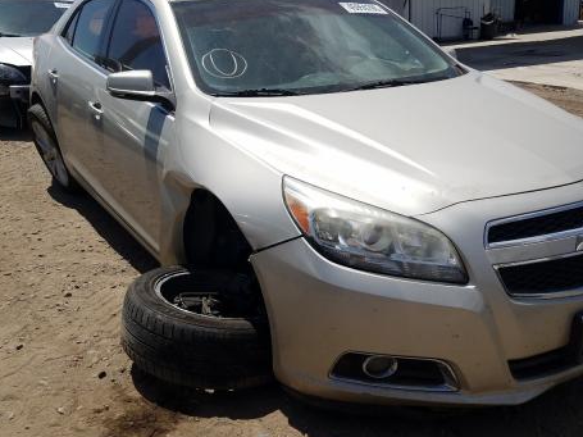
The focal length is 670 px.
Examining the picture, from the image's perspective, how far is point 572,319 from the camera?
7.64 ft

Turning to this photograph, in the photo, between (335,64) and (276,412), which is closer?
(276,412)

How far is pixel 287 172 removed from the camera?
8.15 feet

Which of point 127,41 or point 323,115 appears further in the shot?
point 127,41

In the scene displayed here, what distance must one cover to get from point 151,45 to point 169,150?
0.81 meters

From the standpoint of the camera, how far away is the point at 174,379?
2.76 metres

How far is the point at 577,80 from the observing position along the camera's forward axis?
469 inches

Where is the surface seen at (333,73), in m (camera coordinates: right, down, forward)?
(0.21, -0.73, 3.36)

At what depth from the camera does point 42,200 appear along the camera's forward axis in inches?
223

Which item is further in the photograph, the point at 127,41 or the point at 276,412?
the point at 127,41

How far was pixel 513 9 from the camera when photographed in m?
28.4

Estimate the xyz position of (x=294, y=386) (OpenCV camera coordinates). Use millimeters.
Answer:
(11, 625, 2534)

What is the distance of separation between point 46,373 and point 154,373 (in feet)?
2.10

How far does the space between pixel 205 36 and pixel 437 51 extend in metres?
1.42

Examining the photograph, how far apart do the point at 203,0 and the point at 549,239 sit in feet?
7.52

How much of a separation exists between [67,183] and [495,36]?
68.7ft

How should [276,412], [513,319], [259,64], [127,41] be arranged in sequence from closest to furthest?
[513,319] < [276,412] < [259,64] < [127,41]

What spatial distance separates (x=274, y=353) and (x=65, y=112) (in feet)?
9.45

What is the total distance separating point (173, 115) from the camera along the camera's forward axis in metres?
3.12

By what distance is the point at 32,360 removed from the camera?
3239mm

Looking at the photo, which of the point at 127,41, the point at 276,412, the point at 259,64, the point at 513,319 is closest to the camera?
the point at 513,319

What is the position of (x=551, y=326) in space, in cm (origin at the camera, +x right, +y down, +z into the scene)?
(90, 37, 230)

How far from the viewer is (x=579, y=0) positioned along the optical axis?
30.1m
